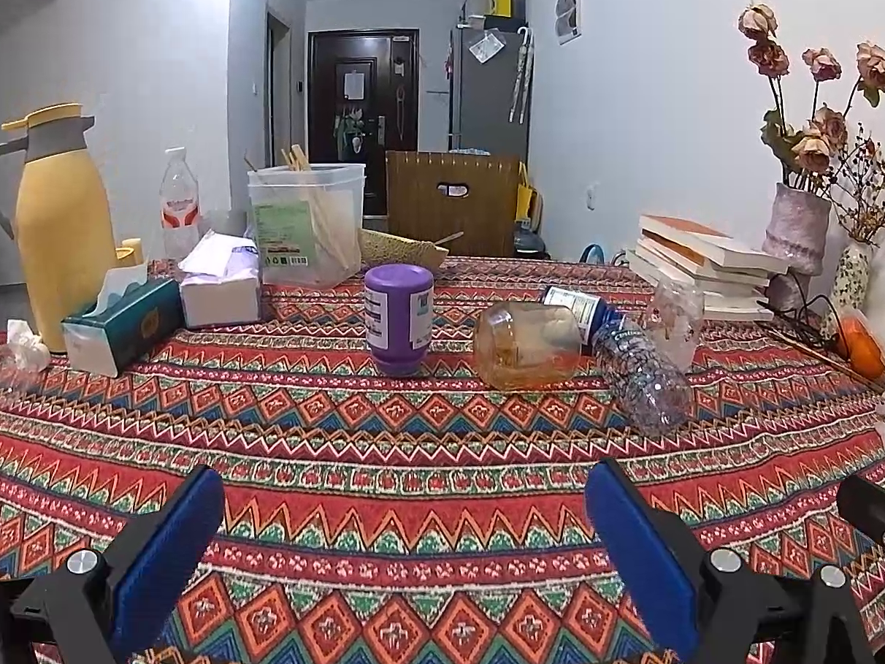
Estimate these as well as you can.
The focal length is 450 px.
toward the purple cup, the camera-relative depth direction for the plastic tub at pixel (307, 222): closer
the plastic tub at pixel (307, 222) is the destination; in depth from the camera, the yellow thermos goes farther
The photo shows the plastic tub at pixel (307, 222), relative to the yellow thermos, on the right.
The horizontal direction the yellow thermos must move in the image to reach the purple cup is right.
